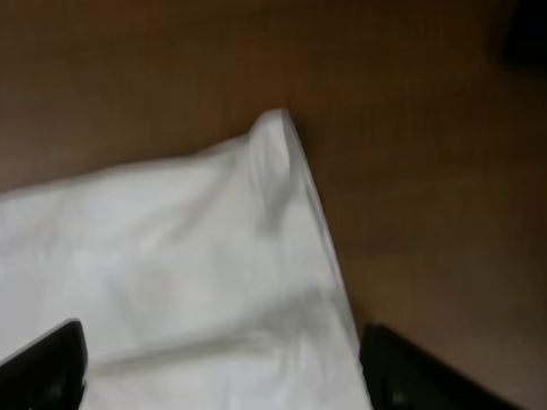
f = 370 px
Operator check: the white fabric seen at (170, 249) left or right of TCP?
Left.
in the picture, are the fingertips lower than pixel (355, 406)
No.
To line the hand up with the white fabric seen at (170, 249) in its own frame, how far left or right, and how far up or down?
Left: 4.4 centimeters / down: 6.6 centimeters.
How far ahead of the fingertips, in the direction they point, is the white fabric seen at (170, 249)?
15.0 centimeters.
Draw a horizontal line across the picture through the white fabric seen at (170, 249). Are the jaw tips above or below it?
Below.
